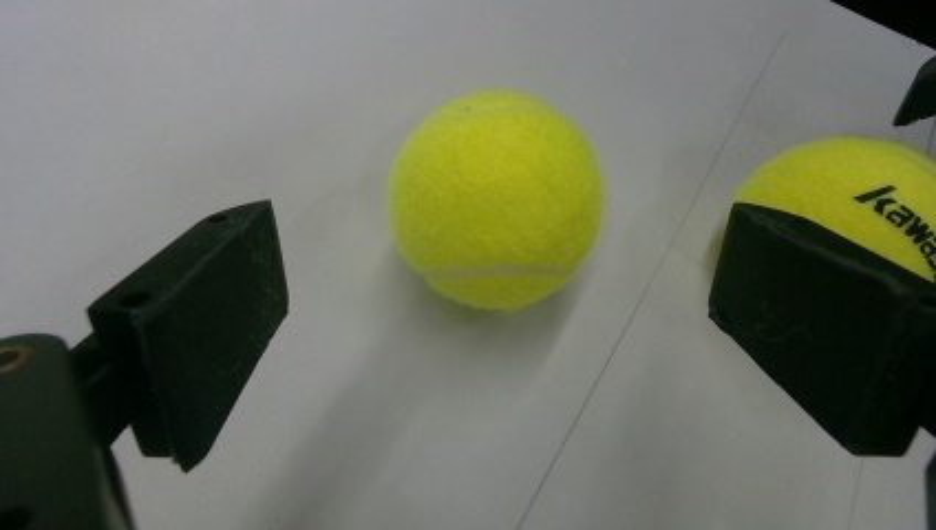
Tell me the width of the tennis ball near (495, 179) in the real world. About 6.0 centimeters
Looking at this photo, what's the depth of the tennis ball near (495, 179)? About 11.9 centimeters
